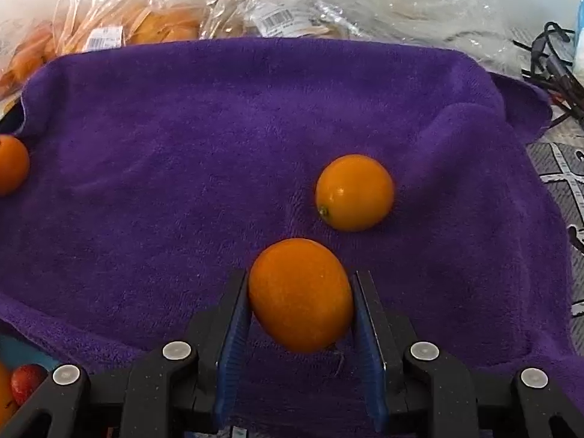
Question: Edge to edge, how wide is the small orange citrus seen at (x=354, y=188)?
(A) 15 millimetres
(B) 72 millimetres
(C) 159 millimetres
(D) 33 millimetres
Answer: (D) 33 millimetres

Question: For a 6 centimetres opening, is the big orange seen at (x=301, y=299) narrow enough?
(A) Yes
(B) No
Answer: (A) Yes

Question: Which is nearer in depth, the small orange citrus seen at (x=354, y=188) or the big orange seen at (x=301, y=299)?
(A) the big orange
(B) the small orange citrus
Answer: (A) the big orange

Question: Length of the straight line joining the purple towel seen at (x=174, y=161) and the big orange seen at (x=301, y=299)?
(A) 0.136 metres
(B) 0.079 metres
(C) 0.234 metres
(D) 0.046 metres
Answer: (A) 0.136 metres

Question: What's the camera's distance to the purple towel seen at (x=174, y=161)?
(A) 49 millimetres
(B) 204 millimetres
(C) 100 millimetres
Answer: (B) 204 millimetres

